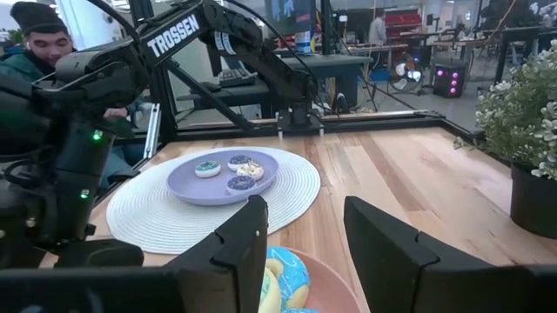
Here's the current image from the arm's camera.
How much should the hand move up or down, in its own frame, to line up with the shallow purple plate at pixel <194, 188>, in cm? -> down 16.6 cm
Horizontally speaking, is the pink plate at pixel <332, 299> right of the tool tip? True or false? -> true
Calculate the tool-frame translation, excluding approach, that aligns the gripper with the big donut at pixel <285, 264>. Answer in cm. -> left 0.6 cm, down 13.4 cm
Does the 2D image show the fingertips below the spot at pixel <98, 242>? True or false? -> false
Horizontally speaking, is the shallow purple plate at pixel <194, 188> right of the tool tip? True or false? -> false
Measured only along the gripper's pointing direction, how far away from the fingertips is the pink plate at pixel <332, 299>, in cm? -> 9.8 cm
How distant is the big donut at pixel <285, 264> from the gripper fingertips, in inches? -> 7.1 in
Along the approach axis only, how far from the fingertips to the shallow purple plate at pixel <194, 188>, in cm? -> 34.5 cm
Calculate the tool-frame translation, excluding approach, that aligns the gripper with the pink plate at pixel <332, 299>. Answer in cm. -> right 3.7 cm, down 15.3 cm
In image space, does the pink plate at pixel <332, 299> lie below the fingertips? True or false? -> true
